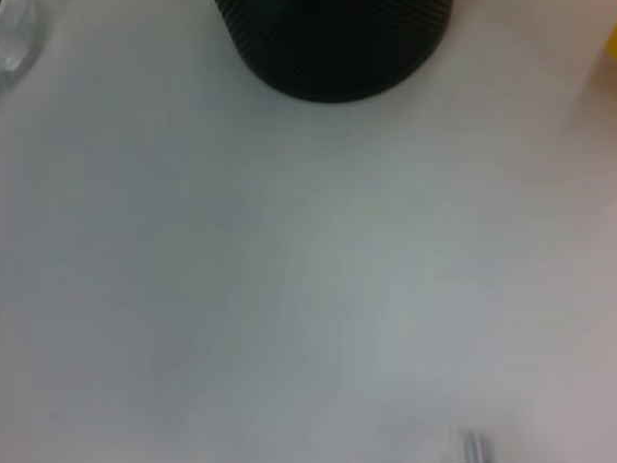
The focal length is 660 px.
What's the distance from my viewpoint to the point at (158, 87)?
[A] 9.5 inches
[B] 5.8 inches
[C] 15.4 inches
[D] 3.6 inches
A
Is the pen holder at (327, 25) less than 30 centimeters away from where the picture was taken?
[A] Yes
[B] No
A
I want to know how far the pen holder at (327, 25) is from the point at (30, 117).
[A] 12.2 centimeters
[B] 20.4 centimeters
A
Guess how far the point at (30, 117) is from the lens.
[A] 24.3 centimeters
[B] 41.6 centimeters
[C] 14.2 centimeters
A
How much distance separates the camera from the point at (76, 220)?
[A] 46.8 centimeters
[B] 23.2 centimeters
B
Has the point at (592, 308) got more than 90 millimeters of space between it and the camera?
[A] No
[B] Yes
B
